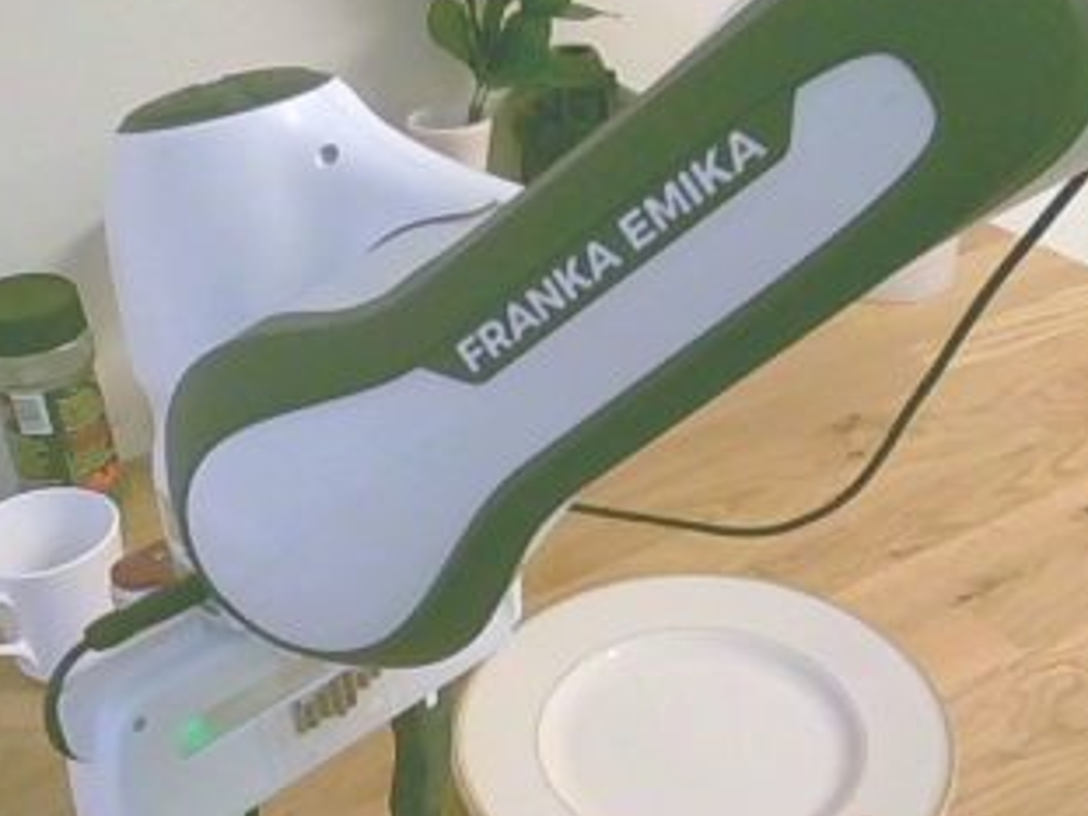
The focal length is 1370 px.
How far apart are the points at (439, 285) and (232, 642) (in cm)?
21.7
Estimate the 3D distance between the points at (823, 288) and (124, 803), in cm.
31.0
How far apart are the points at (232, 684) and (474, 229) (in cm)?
19.0
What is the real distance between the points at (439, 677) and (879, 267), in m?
0.332
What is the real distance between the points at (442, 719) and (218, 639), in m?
0.139
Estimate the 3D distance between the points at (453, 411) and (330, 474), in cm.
3.4
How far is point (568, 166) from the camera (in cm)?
28.9
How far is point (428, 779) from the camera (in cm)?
60.0
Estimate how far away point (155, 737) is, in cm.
46.8
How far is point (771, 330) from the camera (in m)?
0.289
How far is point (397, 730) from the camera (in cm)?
59.5
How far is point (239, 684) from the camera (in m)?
0.492
